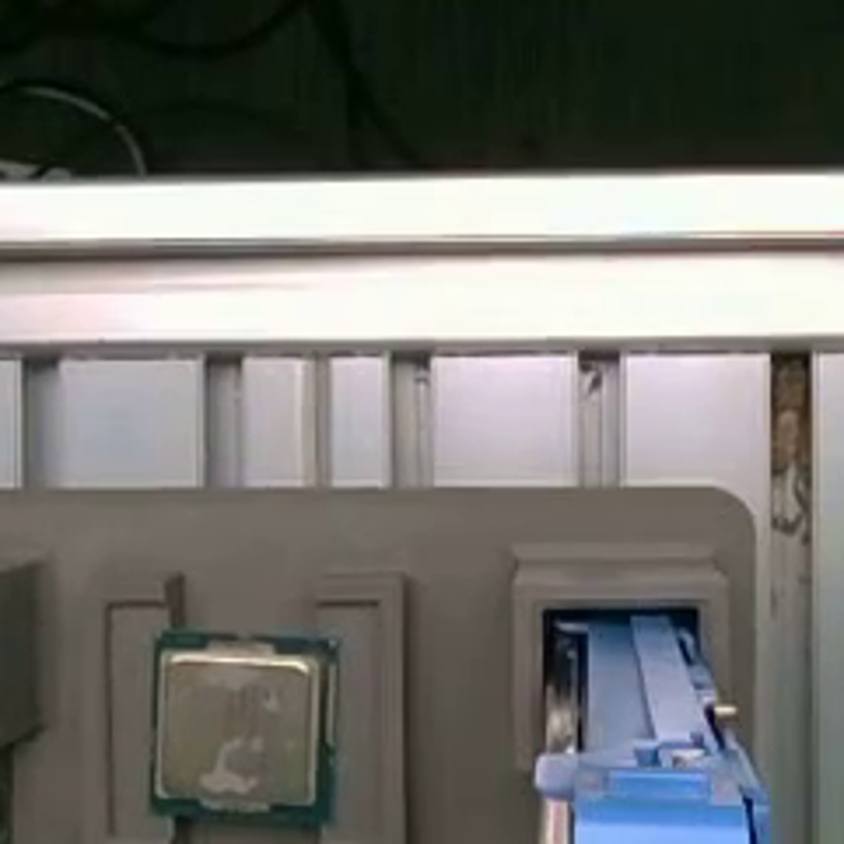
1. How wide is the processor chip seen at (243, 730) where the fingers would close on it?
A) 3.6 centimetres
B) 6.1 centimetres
A) 3.6 centimetres
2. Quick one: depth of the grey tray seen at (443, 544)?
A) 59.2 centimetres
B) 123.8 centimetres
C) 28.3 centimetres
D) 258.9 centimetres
C) 28.3 centimetres
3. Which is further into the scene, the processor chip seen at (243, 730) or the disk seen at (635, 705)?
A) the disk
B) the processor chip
B) the processor chip
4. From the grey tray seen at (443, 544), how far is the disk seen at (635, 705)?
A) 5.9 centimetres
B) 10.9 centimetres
B) 10.9 centimetres
